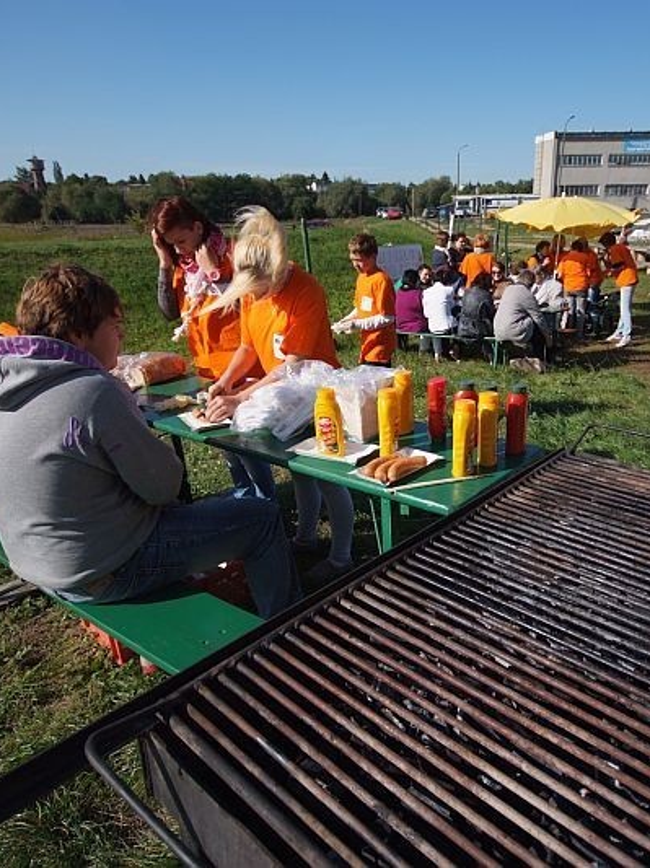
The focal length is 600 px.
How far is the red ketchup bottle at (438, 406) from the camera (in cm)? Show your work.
Endpoints: (437, 376), (437, 446)
Actual size ≈ 32.0 cm
Size in pixels = 446 - 376 = 70 px
Distance from the camera = focal length × actual size / size in pixels = 600 × 32.0 / 70 = 274.3 cm
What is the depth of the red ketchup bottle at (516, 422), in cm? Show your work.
Endpoints: (517, 386), (516, 457)
Actual size ≈ 30.4 cm
Size in pixels = √((517 - 516)² + (457 - 386)²) = 71 px
Distance from the camera = focal length × actual size / size in pixels = 600 × 30.4 / 71 = 256.9 cm
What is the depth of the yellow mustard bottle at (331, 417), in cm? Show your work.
Endpoints: (321, 387), (334, 457)
Actual size ≈ 31.4 cm
Size in pixels = √((334 - 321)² + (457 - 387)²) = 71 px
Distance from the camera = focal length × actual size / size in pixels = 600 × 31.4 / 71 = 265.4 cm
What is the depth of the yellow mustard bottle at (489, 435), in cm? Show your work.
Endpoints: (489, 389), (489, 472)
Actual size ≈ 33.7 cm
Size in pixels = 472 - 389 = 83 px
Distance from the camera = focal length × actual size / size in pixels = 600 × 33.7 / 83 = 243.6 cm
